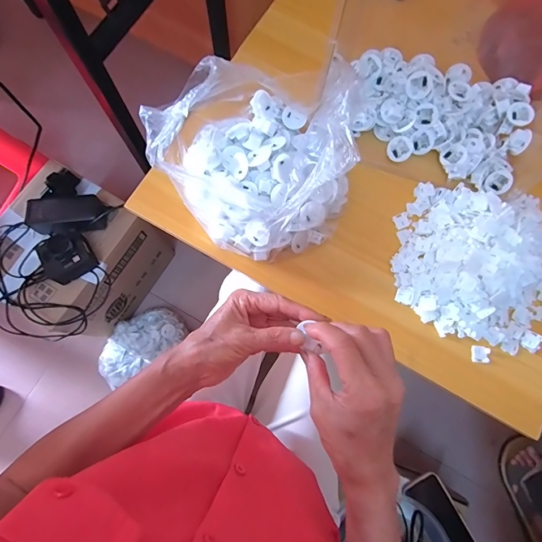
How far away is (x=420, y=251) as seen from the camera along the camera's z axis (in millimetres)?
445

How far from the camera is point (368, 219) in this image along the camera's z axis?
466 mm

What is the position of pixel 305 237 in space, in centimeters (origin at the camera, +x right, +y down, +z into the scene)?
(4.4, -4.3, 44.1)

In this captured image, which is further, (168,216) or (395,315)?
(168,216)

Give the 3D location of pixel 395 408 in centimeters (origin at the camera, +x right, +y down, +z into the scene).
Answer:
(8.8, 9.7, 24.0)

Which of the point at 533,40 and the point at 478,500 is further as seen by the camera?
the point at 478,500

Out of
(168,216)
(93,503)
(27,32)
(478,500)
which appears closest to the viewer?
(93,503)

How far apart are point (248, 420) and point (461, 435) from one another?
69.1 cm

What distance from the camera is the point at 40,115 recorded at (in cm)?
130.0

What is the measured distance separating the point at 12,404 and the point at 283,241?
0.952 m

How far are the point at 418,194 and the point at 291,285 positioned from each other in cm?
21.9

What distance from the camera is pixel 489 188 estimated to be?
46.1 centimetres

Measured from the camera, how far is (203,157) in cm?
41.9

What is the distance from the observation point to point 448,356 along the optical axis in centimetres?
43.3

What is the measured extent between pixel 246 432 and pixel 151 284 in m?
0.624

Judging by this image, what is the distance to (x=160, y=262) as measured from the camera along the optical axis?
3.002ft

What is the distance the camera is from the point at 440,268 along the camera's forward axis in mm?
429

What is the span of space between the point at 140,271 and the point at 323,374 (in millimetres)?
672

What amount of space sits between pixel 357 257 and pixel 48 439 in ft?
1.266

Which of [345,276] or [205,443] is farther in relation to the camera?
[345,276]

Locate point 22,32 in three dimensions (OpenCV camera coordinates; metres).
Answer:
(-0.862, -0.827, 1.181)

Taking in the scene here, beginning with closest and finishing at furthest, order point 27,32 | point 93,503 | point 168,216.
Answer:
point 93,503 < point 168,216 < point 27,32

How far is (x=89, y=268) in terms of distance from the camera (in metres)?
0.655
